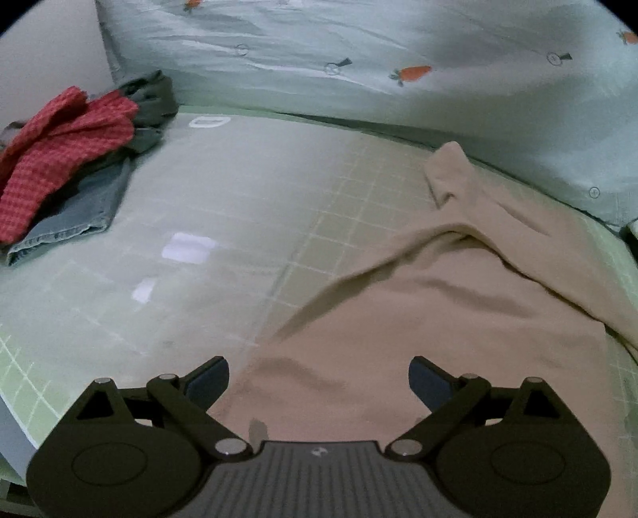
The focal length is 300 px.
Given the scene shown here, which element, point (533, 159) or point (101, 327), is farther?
point (533, 159)

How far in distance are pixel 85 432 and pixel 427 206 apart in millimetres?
402

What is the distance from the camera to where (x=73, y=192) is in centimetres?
34.3

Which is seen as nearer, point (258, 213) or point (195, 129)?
point (258, 213)

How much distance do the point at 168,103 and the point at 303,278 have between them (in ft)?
2.026

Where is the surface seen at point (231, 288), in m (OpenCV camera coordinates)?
(-0.079, 0.005, 0.259)

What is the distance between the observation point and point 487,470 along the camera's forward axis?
0.146ft

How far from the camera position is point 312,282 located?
0.270 metres

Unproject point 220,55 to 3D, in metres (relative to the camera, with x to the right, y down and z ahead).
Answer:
(-0.202, -0.466, 0.450)

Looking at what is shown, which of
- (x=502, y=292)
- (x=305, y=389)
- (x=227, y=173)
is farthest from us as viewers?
(x=227, y=173)

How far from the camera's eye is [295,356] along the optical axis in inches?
8.64

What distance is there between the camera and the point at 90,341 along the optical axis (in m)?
0.207

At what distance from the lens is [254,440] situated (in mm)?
174

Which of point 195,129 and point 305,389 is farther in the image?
point 195,129

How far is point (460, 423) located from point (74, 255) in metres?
0.408

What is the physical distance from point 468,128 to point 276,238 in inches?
16.59

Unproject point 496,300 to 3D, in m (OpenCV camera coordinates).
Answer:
(0.178, 0.018, 0.259)

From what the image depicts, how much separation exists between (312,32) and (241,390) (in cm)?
55.8

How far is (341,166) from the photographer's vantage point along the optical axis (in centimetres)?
42.2

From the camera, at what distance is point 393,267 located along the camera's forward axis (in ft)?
0.934

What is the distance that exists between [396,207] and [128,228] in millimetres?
340

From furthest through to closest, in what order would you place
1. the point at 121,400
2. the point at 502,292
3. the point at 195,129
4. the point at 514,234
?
the point at 195,129, the point at 514,234, the point at 502,292, the point at 121,400

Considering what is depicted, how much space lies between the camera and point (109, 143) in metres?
0.349
